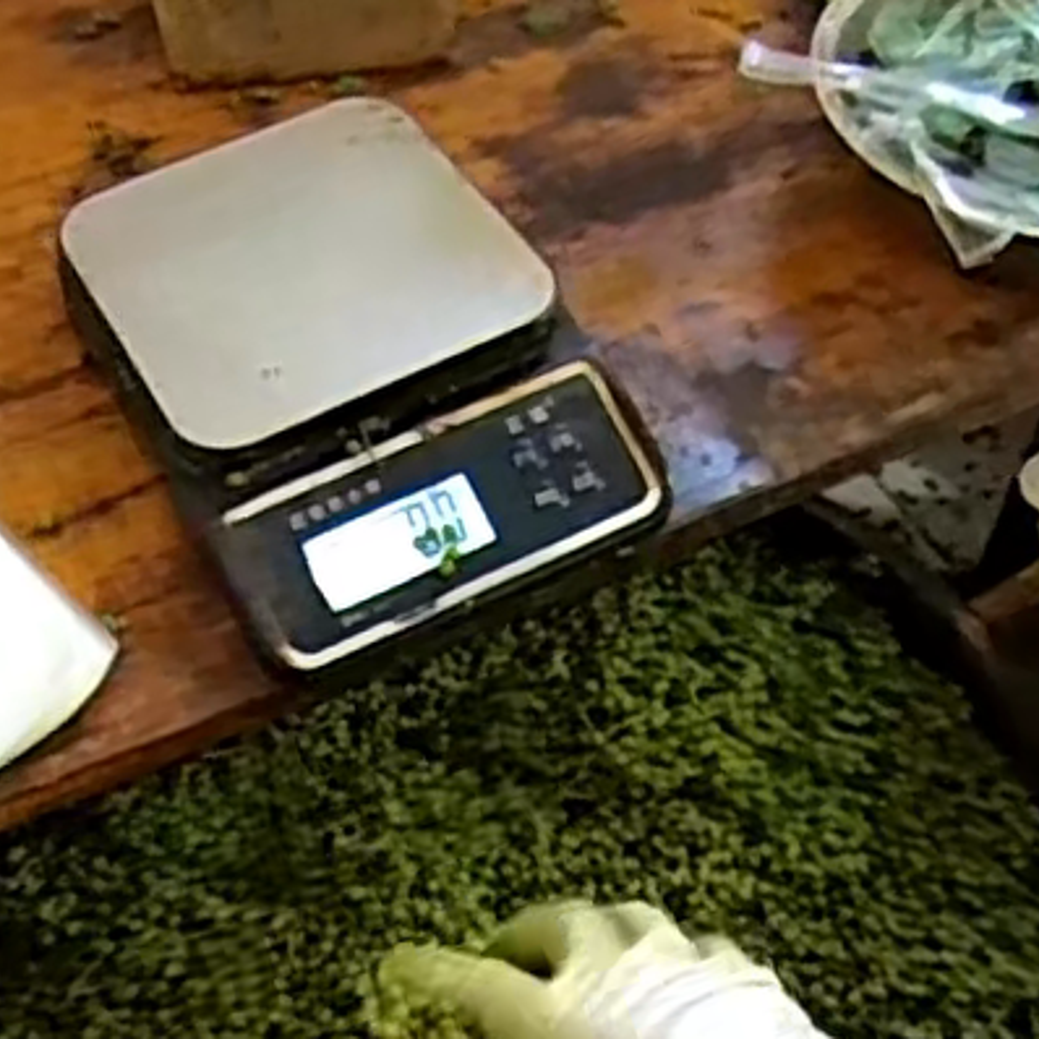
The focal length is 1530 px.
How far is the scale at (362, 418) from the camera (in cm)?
54.2
